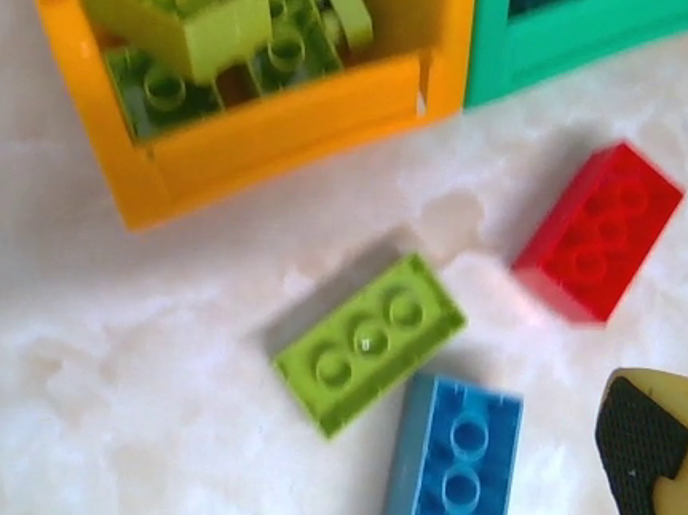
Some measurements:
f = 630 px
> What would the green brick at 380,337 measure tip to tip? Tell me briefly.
around 6.3 centimeters
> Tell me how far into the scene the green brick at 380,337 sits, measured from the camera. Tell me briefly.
Somewhere near 21.7 centimeters.
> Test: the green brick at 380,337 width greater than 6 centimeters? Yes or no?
no
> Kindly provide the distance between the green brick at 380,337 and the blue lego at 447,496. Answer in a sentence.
It's about 5.3 centimeters.
